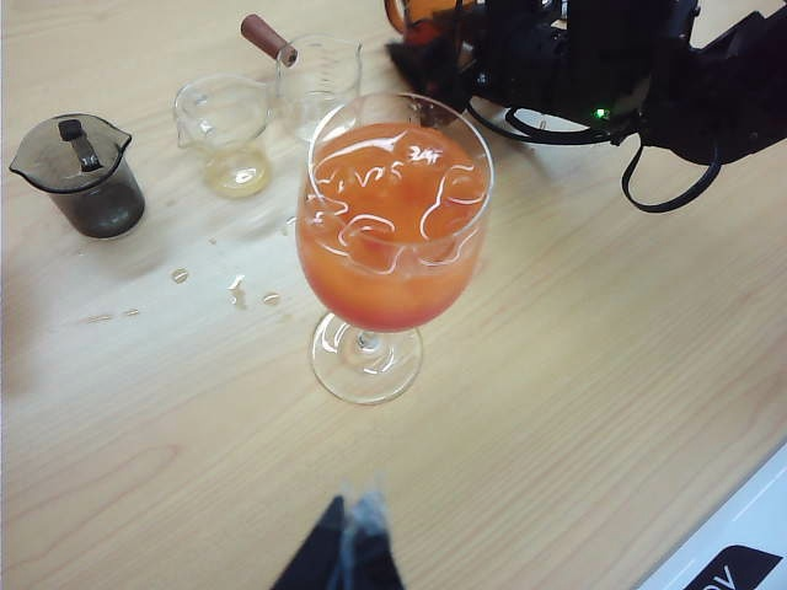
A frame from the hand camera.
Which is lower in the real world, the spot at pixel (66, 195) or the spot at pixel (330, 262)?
spot at pixel (66, 195)
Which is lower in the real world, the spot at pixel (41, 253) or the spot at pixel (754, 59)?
spot at pixel (41, 253)
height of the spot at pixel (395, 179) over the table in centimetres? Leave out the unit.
18.5
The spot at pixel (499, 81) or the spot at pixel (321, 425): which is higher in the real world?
spot at pixel (499, 81)
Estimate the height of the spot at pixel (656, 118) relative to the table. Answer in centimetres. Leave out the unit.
9.5
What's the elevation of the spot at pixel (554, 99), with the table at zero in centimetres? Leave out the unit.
6.8
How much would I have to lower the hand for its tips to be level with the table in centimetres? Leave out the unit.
25.0
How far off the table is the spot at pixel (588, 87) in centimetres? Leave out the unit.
9.1
